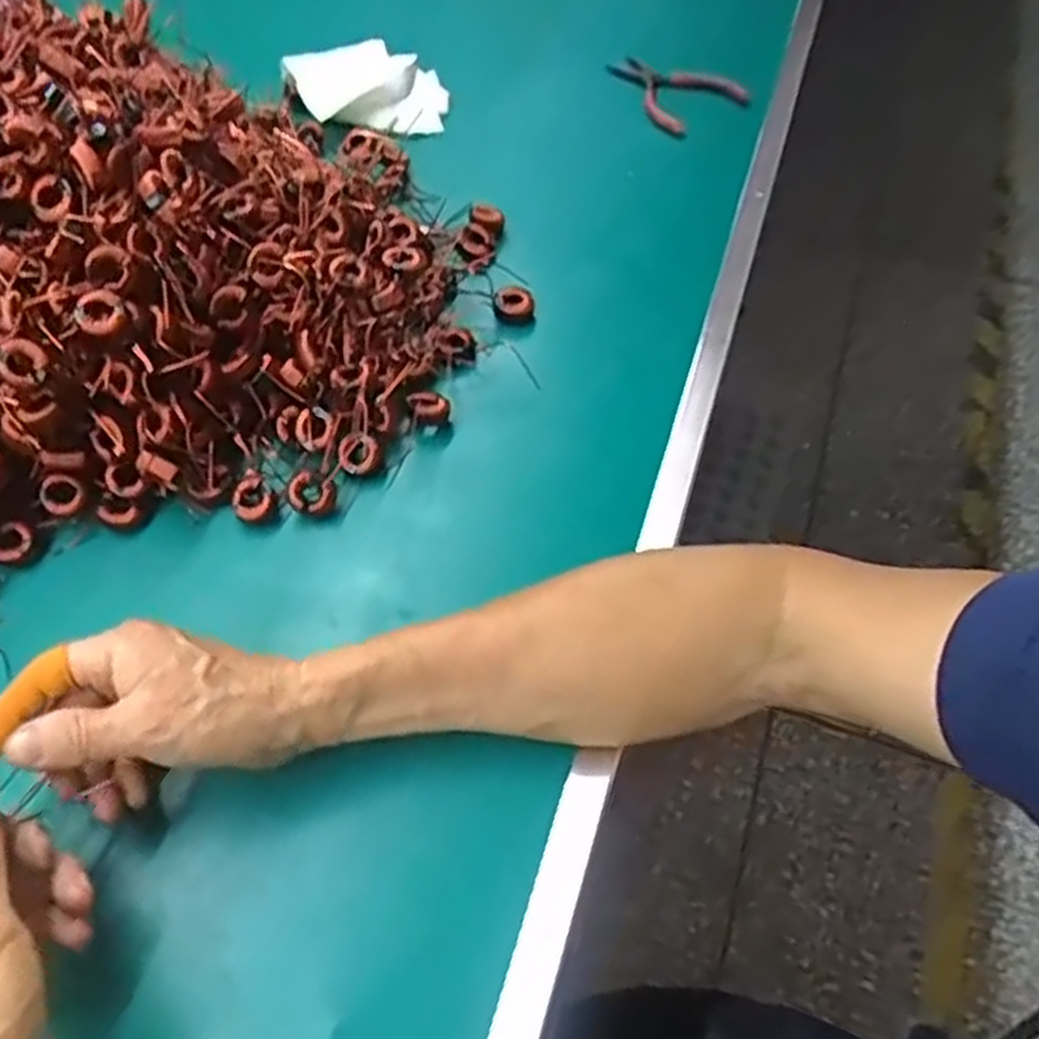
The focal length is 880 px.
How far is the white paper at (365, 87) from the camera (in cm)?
74.9
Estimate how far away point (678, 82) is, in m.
0.730
